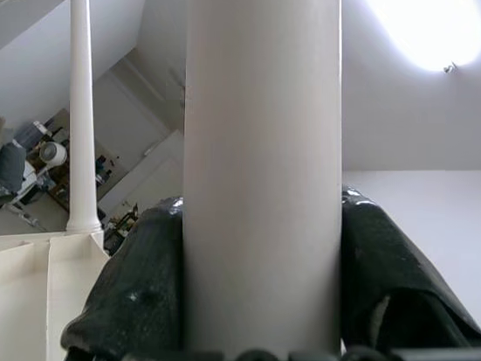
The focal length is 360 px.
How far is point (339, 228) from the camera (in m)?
0.07
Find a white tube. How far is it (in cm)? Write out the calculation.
Location: (263, 172)
Edges: (184, 165), (340, 165)
Size in pixels = 340 − 184 = 156 px
Actual size ≈ 3.1 cm
Depth = focal length × actual size / size in pixels = 360 × 3.1 / 156 = 7.2 cm
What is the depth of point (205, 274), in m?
0.07
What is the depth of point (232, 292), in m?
0.07
